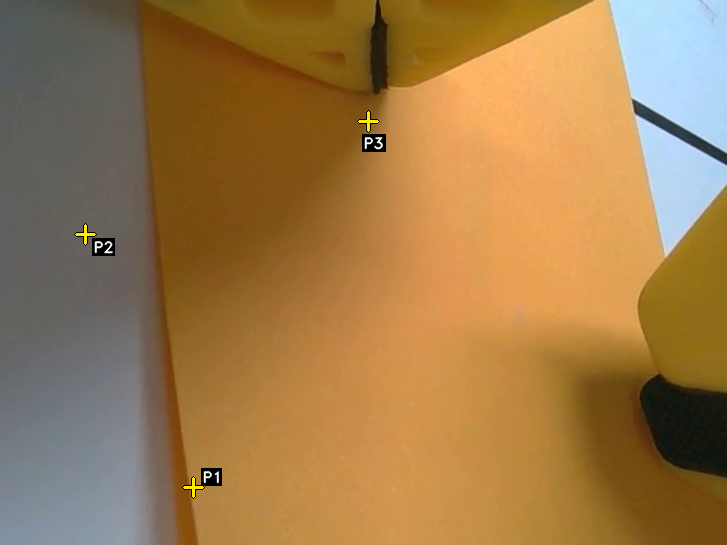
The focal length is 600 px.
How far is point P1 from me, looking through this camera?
about 2.5 inches
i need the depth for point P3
about 3.5 inches
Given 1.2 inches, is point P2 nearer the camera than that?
no
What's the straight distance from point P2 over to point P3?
about 1.7 inches
